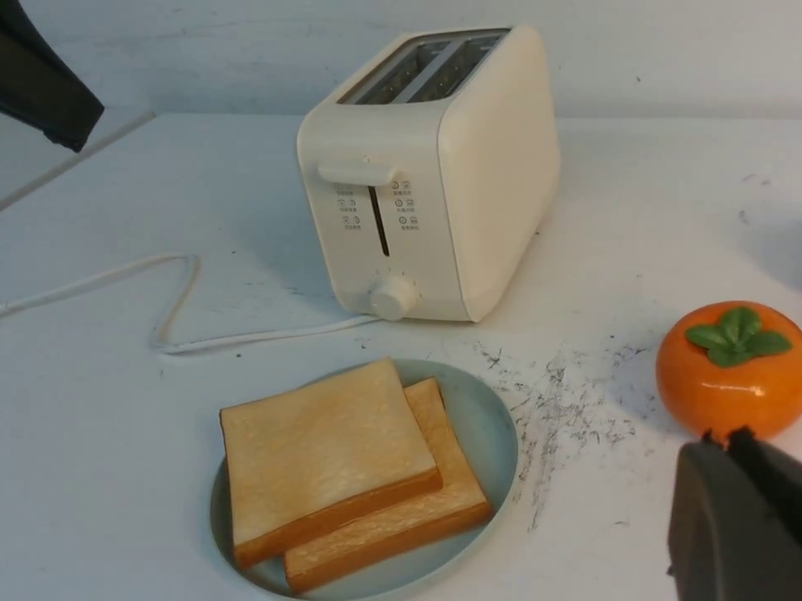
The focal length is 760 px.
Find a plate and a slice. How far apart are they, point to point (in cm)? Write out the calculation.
Plate: pixel (479, 416), depth ≈ 48.7 cm
Slice: pixel (327, 449), depth ≈ 44.8 cm
Gap across the image ≈ 9.4 cm
Depth gap = 48.7 - 44.8 = 3.9 cm
Total distance = √(gap across the image² + depth gap²) = √(9.4² + 3.9²) = 10.2 cm
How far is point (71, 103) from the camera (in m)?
0.369
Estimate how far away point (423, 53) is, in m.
0.607
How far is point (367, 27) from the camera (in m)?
0.977
